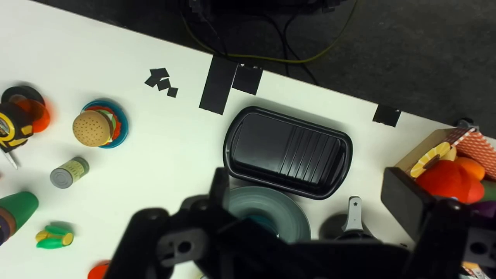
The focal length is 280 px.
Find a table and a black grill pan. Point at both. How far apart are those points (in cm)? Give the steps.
Table: pixel (155, 167), depth ≈ 61.0 cm
Black grill pan: pixel (288, 151), depth ≈ 59.3 cm
Gap across the image ≈ 28.6 cm
Depth gap = 61.0 - 59.3 = 1.7 cm
Total distance = √(gap across the image² + depth gap²) = √(28.6² + 1.7²) = 28.7 cm
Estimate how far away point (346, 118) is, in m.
0.58
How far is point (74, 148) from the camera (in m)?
0.60
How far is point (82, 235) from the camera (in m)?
0.66
